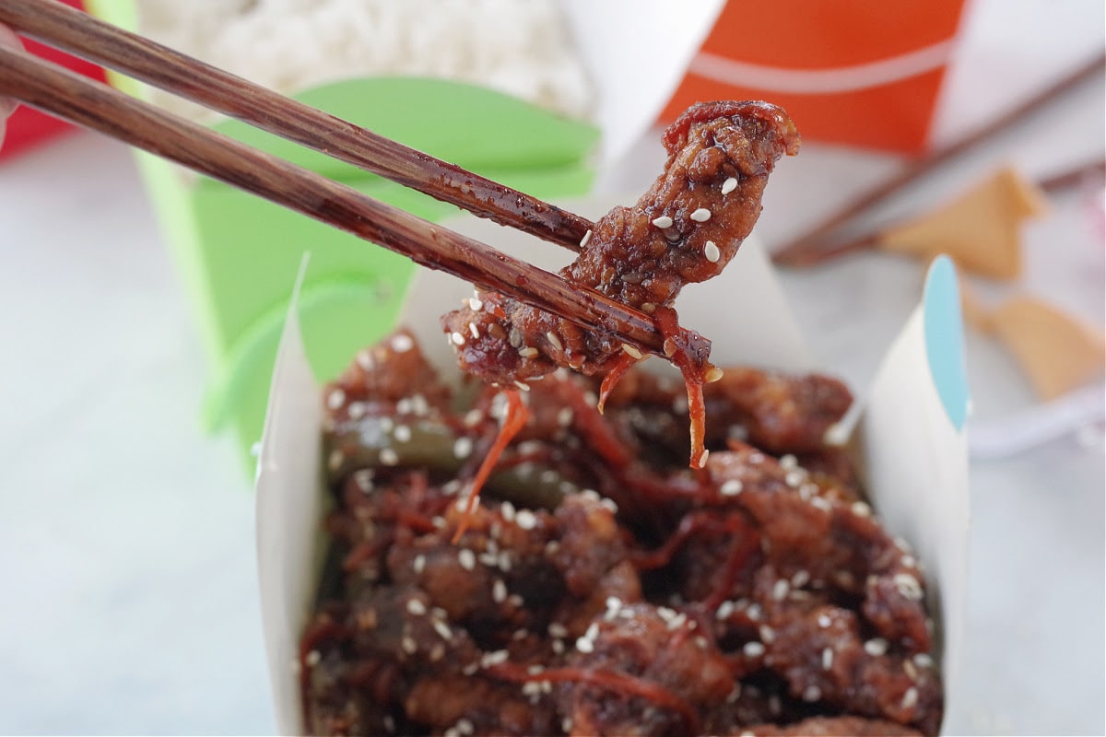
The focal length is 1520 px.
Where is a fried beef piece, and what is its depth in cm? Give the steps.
Location: (641, 245)
Edge pixels: (482, 378), (787, 120)
Size in pixels = sqrt((787 - 482)**2 + (378 - 120)**2) = 399 px
Physical size ~ 6.0 cm
Distance from the camera = focal length * physical size / size in pixels = 1520 * 6.0 / 399 = 22.9 cm
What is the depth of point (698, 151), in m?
0.224
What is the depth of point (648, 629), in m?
0.283
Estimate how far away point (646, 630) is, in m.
0.283
